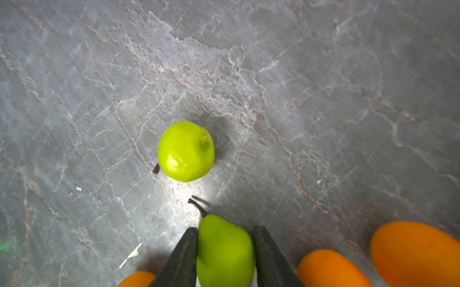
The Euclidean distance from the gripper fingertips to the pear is 2.0 cm.
